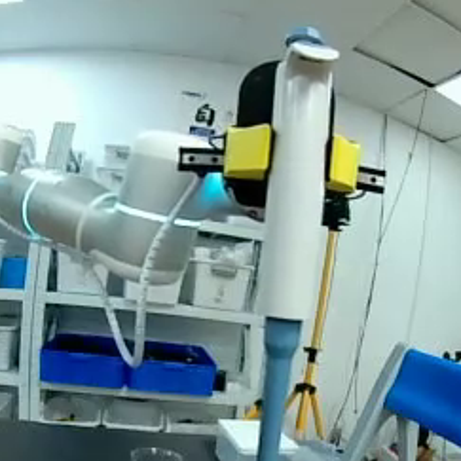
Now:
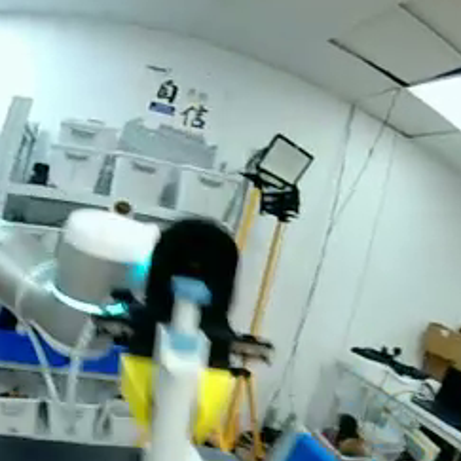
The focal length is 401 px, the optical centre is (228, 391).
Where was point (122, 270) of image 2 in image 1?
[193, 180]
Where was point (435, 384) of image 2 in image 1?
out of view
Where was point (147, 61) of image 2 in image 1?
[182, 88]
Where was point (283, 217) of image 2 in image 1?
[334, 226]
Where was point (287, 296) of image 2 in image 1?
[344, 310]
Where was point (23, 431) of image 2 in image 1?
hidden
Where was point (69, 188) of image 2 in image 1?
hidden
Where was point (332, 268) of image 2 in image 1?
[386, 278]
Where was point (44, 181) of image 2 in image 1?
hidden
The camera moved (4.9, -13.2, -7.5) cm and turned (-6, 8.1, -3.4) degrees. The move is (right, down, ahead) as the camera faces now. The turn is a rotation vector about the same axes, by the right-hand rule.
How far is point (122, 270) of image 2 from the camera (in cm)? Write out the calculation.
Same point in image 1: (193, 180)
Lens distortion: too large to triangulate
Depth: about 41.2 cm
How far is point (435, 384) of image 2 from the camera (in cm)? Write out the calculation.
Same point in image 1: out of view, so can't triangulate
Depth: about 231.9 cm
